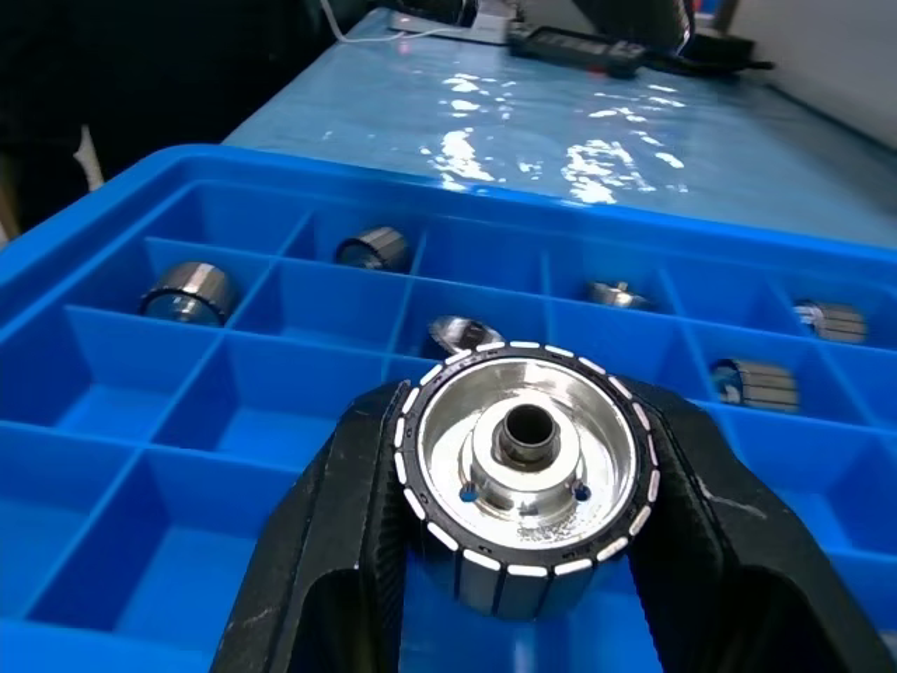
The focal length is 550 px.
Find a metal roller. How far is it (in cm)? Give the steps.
Position in the image: (527, 470)
Edges: (411, 508), (652, 445)
Size in the image = √((652 − 411)² + (508 − 445)²) = 249 px
Actual size ≈ 3.3 cm
Distance from the camera = focal length × actual size / size in the image = 550 × 3.3 / 249 = 7.3 cm
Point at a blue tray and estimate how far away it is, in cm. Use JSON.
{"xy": [142, 480], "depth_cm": 13.5}
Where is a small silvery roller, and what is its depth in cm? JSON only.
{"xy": [194, 293], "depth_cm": 19.6}
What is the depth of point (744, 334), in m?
0.215
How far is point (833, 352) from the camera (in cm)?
21.5
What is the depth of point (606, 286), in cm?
24.4
